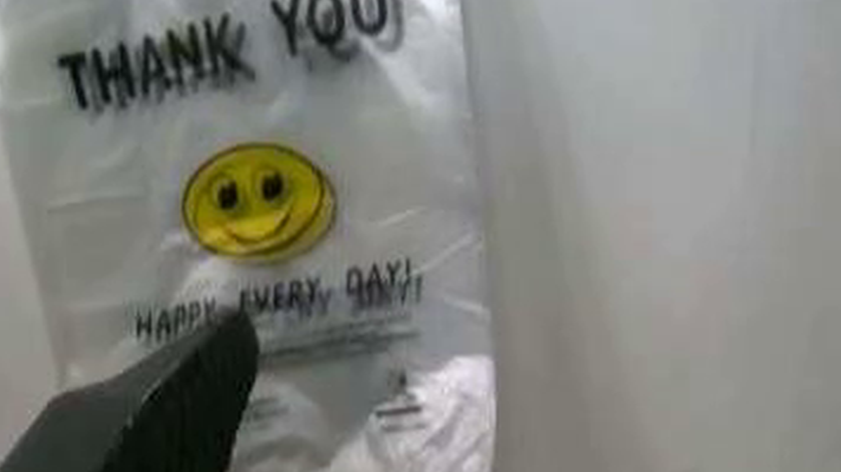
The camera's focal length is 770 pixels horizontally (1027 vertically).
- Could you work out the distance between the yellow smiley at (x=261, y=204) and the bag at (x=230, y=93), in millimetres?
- 61 mm
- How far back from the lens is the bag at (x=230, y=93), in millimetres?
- 533 mm
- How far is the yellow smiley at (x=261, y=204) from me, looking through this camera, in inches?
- 21.5 in
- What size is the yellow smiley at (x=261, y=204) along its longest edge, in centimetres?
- 11.3 cm
